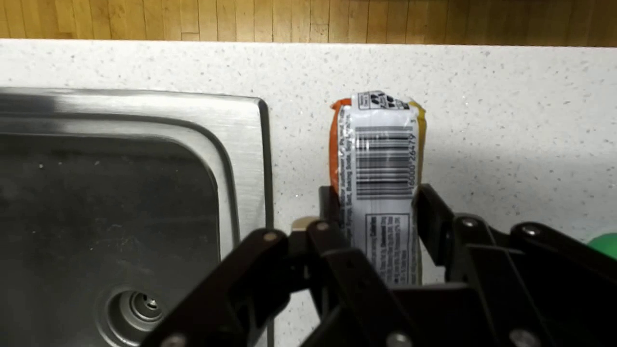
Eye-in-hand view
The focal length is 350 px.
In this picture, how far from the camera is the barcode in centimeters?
~16.0 cm.

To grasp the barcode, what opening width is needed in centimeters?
~2.6 cm.

